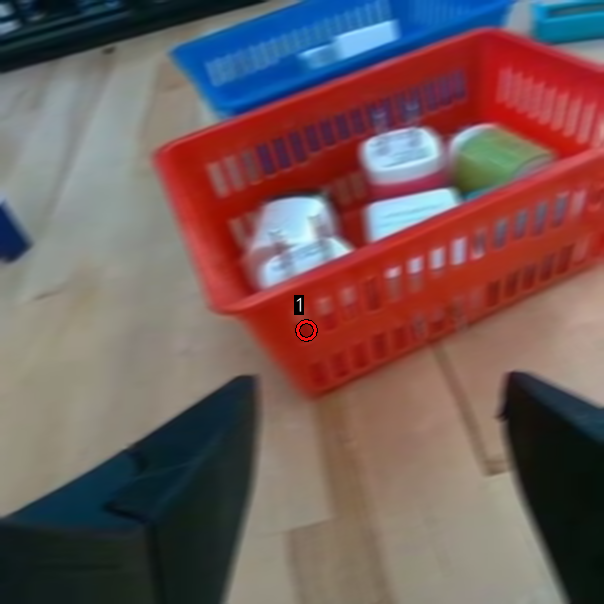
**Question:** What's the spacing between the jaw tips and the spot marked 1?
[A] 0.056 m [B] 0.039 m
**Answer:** [A] 0.056 m

